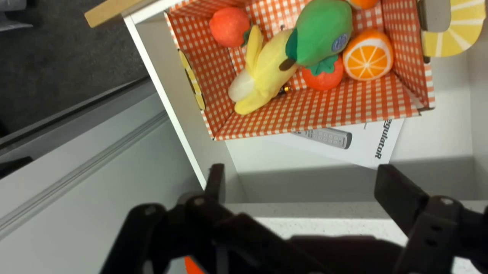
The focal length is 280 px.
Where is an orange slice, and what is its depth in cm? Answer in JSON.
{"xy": [367, 59], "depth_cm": 31.9}
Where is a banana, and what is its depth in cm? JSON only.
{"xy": [263, 72], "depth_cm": 35.3}
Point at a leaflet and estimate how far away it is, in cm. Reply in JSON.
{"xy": [366, 148], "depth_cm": 40.1}
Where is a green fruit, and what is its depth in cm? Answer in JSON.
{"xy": [324, 32], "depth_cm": 29.5}
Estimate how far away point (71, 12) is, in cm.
148.5
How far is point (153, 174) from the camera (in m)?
0.51
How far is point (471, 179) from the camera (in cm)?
37.7
